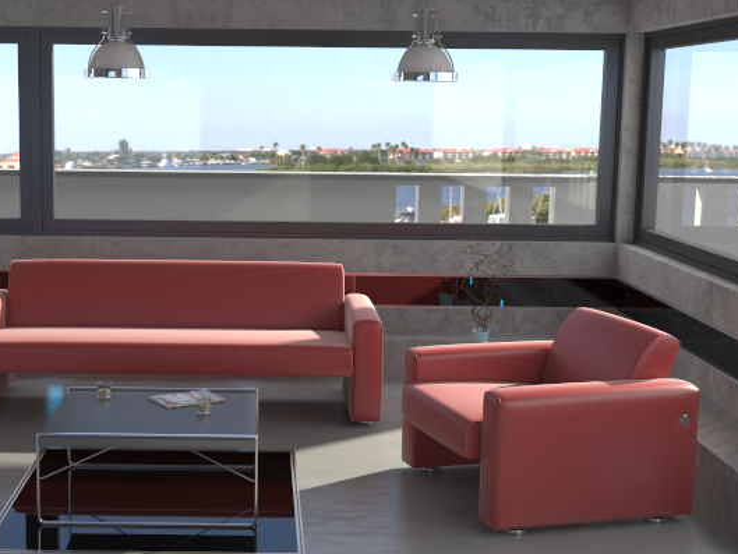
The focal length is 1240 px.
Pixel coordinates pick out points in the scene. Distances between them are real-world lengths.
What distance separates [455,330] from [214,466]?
3017 mm

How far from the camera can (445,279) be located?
9092 millimetres

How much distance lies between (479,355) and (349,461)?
93 centimetres

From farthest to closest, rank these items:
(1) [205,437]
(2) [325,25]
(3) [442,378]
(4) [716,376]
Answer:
(2) [325,25], (4) [716,376], (3) [442,378], (1) [205,437]

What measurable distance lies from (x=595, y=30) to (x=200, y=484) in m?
4.56

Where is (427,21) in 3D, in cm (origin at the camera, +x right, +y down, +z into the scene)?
(33, -147, 722)

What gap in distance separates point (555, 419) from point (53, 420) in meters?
2.35

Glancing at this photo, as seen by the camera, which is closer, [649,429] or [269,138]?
[649,429]

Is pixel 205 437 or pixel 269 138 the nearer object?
pixel 205 437

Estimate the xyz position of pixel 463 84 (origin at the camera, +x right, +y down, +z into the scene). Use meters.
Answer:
(0.68, -1.39, 9.06)

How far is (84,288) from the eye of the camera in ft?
26.4

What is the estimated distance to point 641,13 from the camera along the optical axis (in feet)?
28.5

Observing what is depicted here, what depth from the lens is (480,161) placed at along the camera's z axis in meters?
9.14

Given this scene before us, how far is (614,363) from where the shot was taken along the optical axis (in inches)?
242

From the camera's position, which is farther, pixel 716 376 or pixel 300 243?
pixel 300 243

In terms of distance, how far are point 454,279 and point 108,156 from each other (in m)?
2.68

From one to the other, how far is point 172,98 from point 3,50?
4.14ft

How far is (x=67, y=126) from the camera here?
8848 mm

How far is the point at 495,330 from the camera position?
30.1ft

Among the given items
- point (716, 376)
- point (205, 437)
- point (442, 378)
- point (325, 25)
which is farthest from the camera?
point (325, 25)

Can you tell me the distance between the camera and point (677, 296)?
7852mm

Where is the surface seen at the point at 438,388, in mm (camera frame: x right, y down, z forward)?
(350, 567, 6336)

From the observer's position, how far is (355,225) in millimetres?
9078
